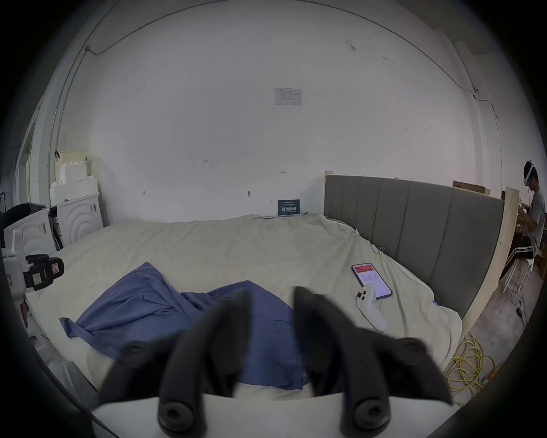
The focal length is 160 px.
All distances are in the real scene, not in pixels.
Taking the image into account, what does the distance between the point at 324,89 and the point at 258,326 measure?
1.592 m

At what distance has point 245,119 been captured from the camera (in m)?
1.081

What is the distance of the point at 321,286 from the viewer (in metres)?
0.424

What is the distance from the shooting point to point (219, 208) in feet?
4.061

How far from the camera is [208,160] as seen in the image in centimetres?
113.7

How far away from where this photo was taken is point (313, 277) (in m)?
0.465

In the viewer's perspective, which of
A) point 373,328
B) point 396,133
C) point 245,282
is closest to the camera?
point 373,328

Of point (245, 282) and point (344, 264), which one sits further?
point (344, 264)

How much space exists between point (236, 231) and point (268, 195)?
1.527 feet

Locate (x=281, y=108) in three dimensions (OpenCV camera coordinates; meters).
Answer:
(0.058, -0.864, 1.077)

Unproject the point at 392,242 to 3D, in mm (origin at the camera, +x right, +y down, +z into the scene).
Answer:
(423, 82, 476)

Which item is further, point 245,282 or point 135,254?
point 135,254

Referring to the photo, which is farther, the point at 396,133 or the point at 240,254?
the point at 396,133

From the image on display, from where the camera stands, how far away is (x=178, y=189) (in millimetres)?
1166

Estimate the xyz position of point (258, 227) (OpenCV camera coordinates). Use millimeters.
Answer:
(-89, 45, 948)

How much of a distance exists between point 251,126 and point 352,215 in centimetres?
95.4

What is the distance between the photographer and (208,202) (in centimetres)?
121.6

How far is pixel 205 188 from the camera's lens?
1189 millimetres

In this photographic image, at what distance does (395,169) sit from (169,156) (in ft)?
6.817

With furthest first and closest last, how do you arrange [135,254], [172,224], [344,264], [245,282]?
[172,224] > [135,254] > [344,264] > [245,282]

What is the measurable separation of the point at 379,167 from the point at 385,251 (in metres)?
1.120

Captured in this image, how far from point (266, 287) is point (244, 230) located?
509mm

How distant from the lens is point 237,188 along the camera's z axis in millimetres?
1212
